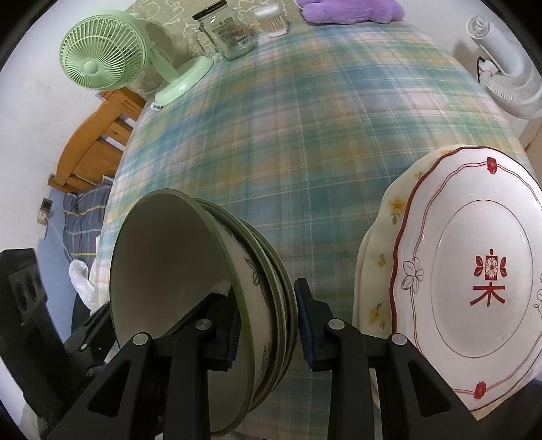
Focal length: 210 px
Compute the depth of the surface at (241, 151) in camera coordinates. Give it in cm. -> 22.9 cm.
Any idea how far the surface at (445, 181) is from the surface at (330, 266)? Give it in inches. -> 4.1 in.
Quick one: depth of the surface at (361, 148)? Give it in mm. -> 175 mm.
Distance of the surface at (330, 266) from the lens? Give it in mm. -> 154 mm.
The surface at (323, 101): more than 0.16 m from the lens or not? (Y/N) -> Y.
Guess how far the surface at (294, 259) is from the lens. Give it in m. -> 0.167 m.
